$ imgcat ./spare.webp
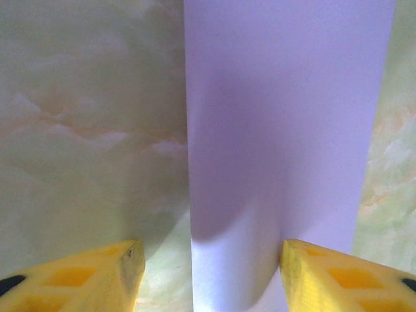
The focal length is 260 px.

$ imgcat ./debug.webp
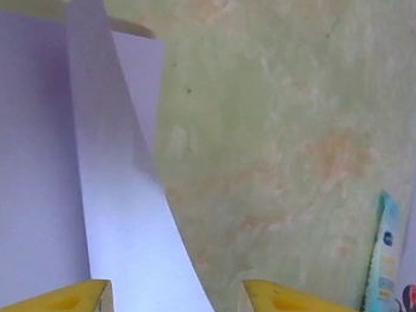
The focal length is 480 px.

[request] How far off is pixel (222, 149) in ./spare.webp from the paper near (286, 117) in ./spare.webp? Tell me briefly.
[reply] Close to 0.027 meters.
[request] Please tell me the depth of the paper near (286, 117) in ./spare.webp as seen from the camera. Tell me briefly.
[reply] Roughly 0.094 meters.
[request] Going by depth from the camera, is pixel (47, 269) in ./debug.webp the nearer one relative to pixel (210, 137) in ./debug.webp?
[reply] Yes
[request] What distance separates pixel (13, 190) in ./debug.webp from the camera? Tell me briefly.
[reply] Estimated at 0.155 meters.
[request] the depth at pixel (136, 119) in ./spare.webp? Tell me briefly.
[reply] It's 0.080 meters away.
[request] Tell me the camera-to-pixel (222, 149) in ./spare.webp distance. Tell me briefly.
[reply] It's about 0.090 meters away.
